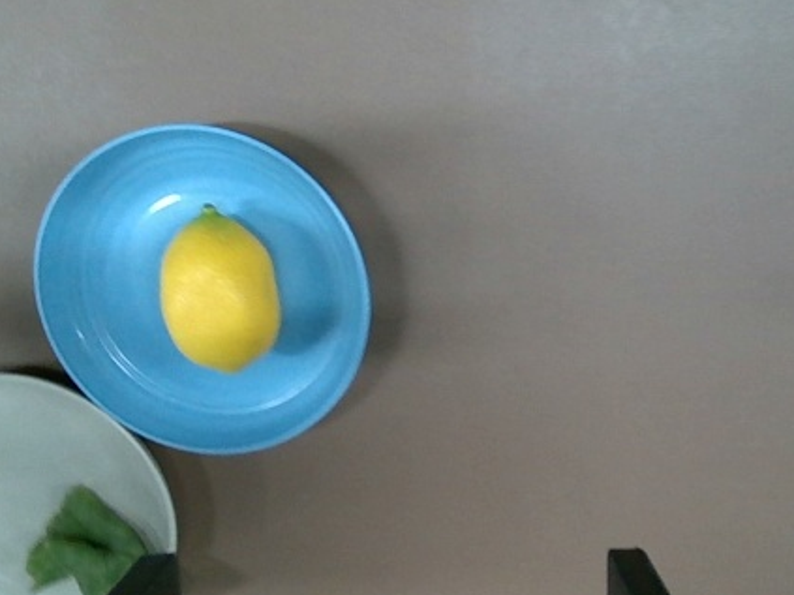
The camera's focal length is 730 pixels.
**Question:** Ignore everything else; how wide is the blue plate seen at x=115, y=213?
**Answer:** 19.5 centimetres

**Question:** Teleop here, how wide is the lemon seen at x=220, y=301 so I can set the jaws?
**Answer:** 7.5 centimetres

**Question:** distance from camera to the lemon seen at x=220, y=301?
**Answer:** 37.4 centimetres

